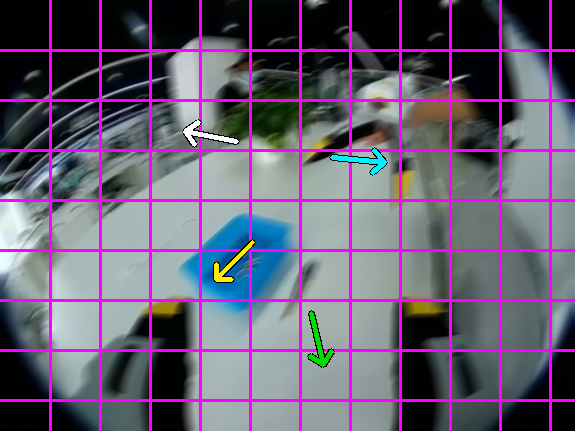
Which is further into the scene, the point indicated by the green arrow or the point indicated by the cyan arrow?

point indicated by the cyan arrow

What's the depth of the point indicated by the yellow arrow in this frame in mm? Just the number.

307

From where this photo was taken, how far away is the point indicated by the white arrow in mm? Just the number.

1968

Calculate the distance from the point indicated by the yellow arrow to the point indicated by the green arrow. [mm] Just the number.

226

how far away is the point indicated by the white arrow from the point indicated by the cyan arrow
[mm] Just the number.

2321

